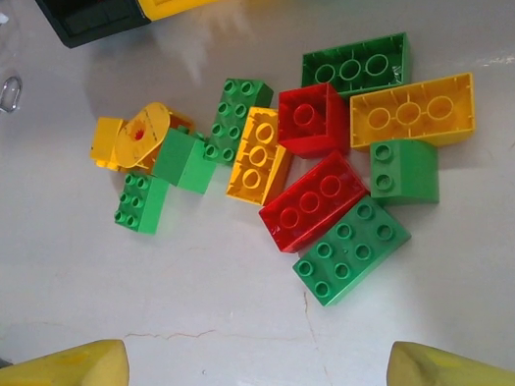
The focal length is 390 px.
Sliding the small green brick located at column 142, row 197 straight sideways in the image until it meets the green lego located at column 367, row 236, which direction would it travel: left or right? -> Right
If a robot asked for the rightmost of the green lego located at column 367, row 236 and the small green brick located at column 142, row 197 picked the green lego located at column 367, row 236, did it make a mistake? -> No
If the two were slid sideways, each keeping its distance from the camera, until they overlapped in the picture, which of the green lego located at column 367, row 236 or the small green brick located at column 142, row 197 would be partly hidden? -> The small green brick
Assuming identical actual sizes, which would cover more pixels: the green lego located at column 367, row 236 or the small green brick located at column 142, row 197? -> The green lego
